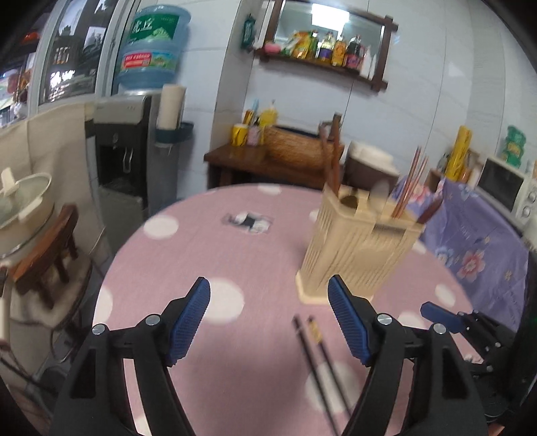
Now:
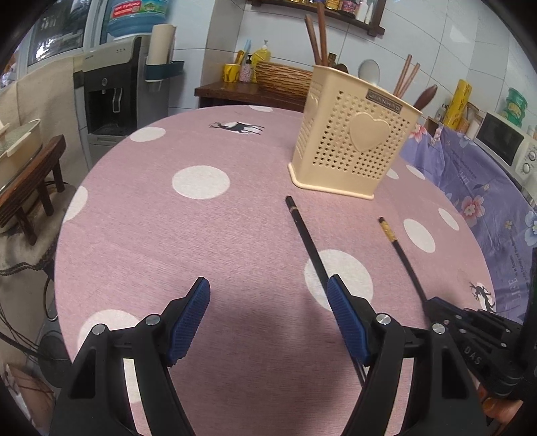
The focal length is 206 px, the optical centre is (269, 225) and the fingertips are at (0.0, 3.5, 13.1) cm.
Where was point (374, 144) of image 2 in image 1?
[377, 265]
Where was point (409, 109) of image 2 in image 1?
[411, 232]
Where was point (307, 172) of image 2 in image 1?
[314, 287]
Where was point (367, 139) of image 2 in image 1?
[371, 262]
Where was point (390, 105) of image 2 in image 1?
[393, 231]
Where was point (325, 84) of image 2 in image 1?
[334, 224]
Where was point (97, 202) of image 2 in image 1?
[123, 312]
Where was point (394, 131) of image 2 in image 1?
[396, 250]
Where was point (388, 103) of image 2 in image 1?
[392, 230]
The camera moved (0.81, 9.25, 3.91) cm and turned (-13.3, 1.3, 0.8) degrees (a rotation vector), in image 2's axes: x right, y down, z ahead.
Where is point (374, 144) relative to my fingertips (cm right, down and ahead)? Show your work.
In image 1: (377, 265)
Lens distortion: too large to triangulate
Depth: about 21.7 cm
Right of the camera: about 13.1 cm
Down from the camera: about -10.1 cm
Offset = (right, down, depth) - fingertips = (13.1, -10.1, 21.7) - (0.0, 3.5, 13.1) = (13.1, -13.6, 8.6) cm
If I closed now, would that point be between the fingertips? no
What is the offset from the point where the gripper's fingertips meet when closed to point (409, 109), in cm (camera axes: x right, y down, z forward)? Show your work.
In image 1: (411, 232)
Lens distortion: too large to triangulate
Depth: about 17.7 cm
Right of the camera: about 17.0 cm
Down from the camera: about -14.0 cm
Offset = (right, down, depth) - fingertips = (17.0, -14.0, 17.7) - (0.0, 3.5, 13.1) = (17.0, -17.5, 4.6) cm
If I closed now, would that point be between the fingertips? no
